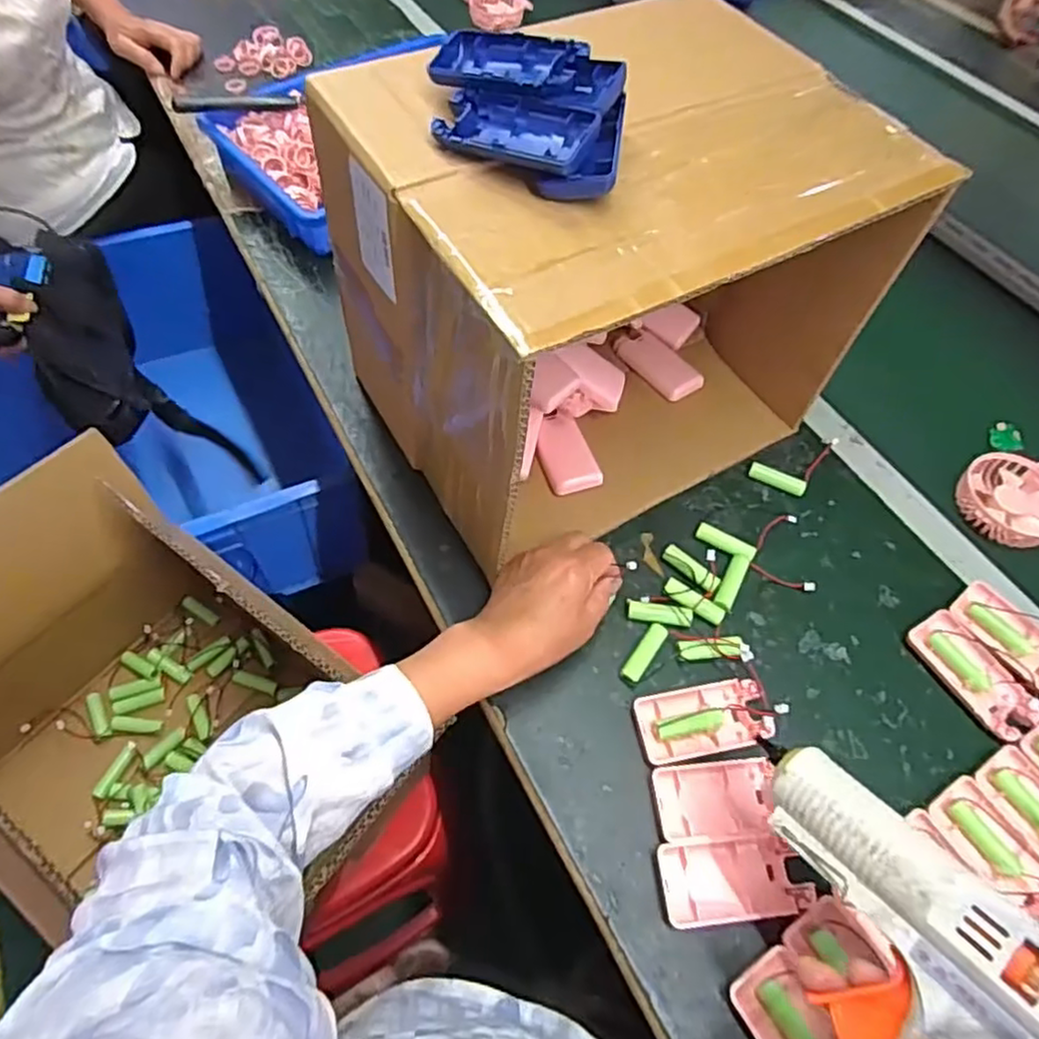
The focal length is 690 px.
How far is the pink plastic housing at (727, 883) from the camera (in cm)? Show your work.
Edge pixels: (663, 901), (813, 884)
Actual size ≈ 9.6 cm
Apparent size = √((813 - 663)² + (901 - 884)²) = 151 px
Depth = focal length × actual size / apparent size = 690 × 9.6 / 151 = 43.9 cm
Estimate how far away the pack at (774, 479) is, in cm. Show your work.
Edge pixels: (748, 469), (806, 491)
Actual size ≈ 5.5 cm
Apparent size = √((806 - 748)² + (491 - 469)²) = 62 px
Depth = focal length × actual size / apparent size = 690 × 5.5 / 62 = 61.2 cm
